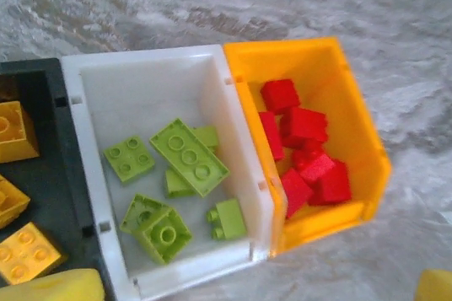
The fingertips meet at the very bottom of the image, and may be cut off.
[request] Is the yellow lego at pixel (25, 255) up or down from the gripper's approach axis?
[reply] Go down.
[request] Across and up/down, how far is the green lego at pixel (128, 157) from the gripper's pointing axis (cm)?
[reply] It's 10.9 cm left and 4.3 cm down in the gripper's frame.
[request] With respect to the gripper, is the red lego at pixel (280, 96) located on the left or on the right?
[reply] Right!
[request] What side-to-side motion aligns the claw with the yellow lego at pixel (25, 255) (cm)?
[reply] Roughly 15.5 cm left.
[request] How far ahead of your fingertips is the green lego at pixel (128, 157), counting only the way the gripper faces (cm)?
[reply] Approx. 18.4 cm.
